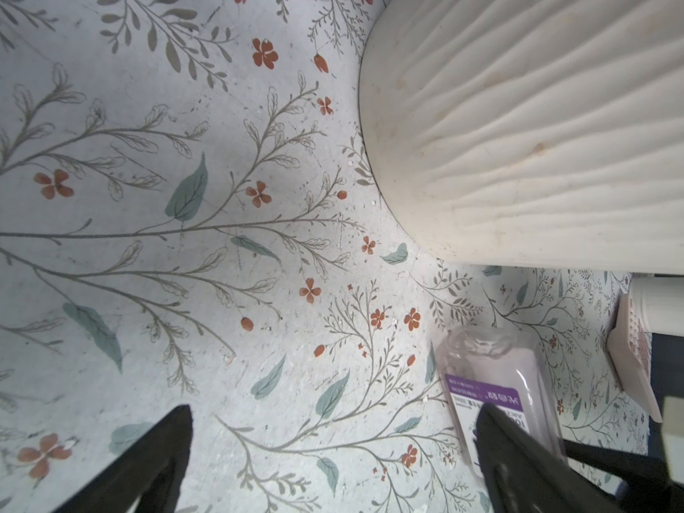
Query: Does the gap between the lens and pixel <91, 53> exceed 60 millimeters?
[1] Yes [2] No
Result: 1
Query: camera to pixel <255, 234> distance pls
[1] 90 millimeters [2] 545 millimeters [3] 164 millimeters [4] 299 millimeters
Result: 3
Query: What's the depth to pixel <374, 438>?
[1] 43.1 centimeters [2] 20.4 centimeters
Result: 2
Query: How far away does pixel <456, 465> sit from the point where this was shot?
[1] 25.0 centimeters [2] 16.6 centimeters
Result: 1
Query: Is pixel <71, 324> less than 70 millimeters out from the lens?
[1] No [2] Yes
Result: 1
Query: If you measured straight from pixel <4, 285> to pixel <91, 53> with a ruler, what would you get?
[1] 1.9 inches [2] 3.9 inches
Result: 2
